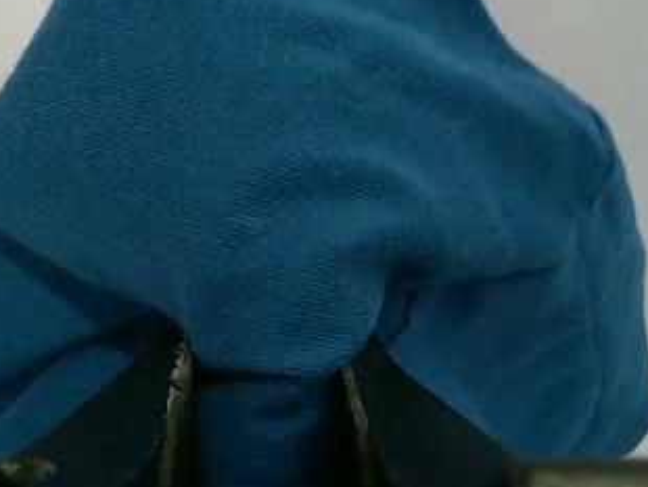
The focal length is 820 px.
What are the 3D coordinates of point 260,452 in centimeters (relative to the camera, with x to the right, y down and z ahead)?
(-0.8, 2.6, 10.4)

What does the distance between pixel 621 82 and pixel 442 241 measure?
31.0cm

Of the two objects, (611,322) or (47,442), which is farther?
(611,322)

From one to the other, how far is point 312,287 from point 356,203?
1.3cm

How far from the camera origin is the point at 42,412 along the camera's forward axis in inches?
4.74

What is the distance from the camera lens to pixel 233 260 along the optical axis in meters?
0.10

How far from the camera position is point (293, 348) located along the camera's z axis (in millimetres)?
105

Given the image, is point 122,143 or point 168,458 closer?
point 168,458

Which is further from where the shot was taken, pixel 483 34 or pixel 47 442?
pixel 483 34

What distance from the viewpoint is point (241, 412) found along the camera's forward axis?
0.345ft

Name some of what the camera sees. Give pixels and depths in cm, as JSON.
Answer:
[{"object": "blue t-shirt", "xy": [268, 118], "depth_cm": 10.9}]

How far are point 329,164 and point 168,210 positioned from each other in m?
0.02

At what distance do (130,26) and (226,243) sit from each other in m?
0.04

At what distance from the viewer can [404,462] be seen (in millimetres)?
76

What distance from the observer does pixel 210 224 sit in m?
0.11

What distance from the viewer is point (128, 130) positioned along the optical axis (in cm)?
11.1

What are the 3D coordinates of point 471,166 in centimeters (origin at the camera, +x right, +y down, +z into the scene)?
(2.2, -1.2, 12.5)

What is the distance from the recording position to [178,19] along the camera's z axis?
0.11 meters
